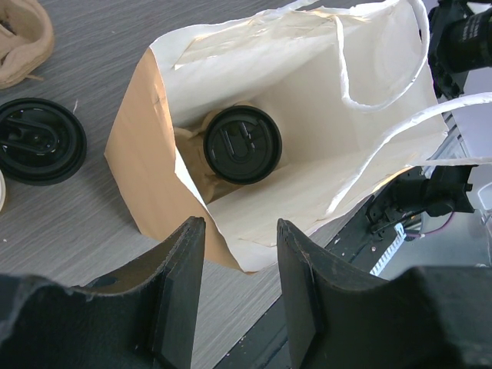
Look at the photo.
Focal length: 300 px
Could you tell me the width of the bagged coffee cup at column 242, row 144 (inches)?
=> 3.4 inches
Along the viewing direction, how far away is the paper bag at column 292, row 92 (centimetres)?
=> Estimated at 34.8 centimetres.
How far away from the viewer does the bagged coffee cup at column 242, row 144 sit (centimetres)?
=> About 32.9 centimetres.
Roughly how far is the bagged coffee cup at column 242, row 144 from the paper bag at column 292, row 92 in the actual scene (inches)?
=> ~3.4 inches
